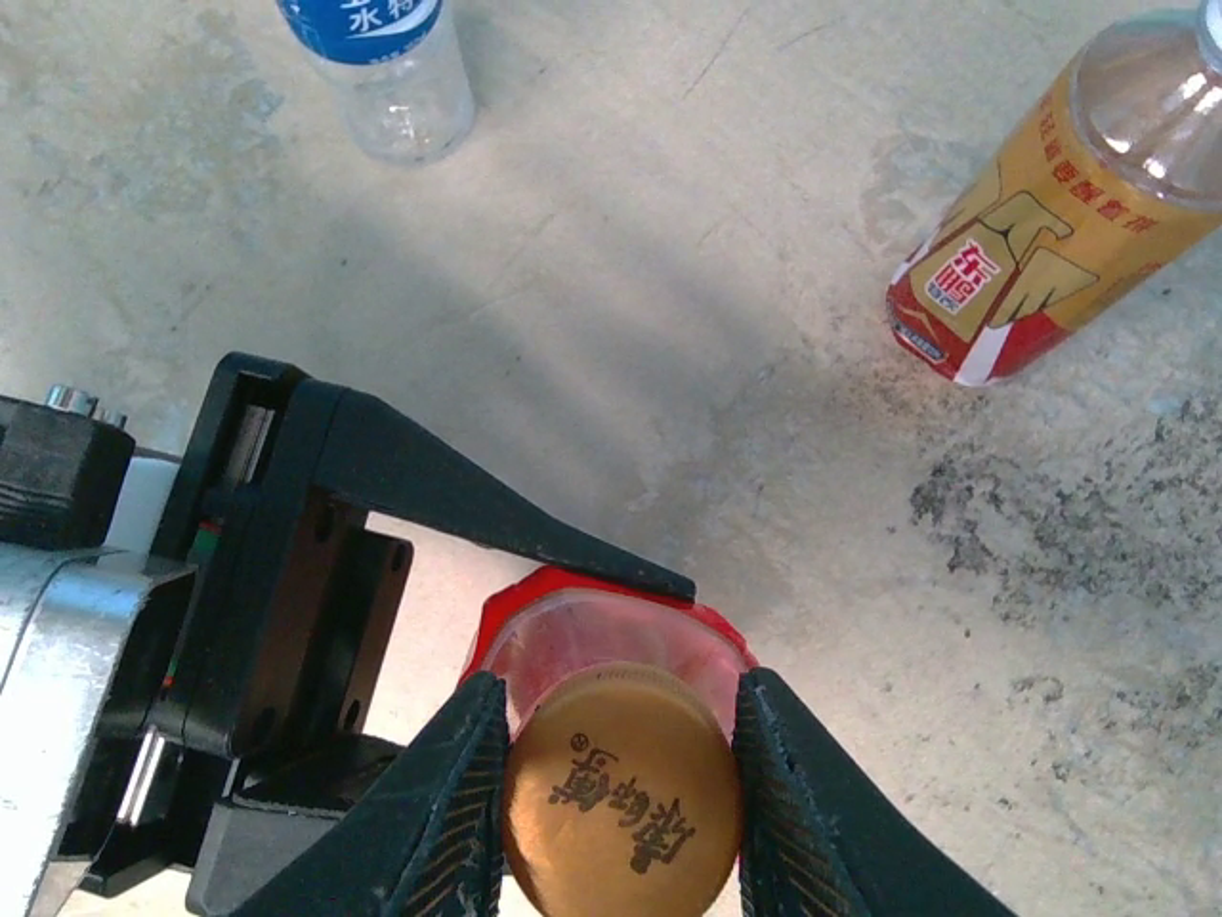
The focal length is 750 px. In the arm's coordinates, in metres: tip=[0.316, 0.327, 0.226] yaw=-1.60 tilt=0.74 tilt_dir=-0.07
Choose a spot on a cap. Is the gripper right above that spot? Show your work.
Cap: at (621, 774)
Going straight down, the gripper lands at: (622, 709)
Error right in the picture ≈ -0.001 m
Error up in the picture ≈ -0.006 m
Picture right, in the arm's axes = (cos(yaw), sin(yaw)) = (cos(-1.60), sin(-1.60)) = (-0.029, -1.000)
Picture up, in the arm's axes = (-sin(yaw), cos(yaw)) = (1.000, -0.029)
Move = error right × picture right + error up × picture up = -0.001 × (-0.029, -1.000) + (-0.006) × (1.000, -0.029) = (-0.006, 0.001) m
Goal = tip + move = (0.316, 0.327) + (-0.006, 0.001) = (0.310, 0.328) m
Distance to move = √((-0.006)² + 0.001²) = 0.006 m
Lined up (within 0.02 m)? 0.006 < 0.02, so yes
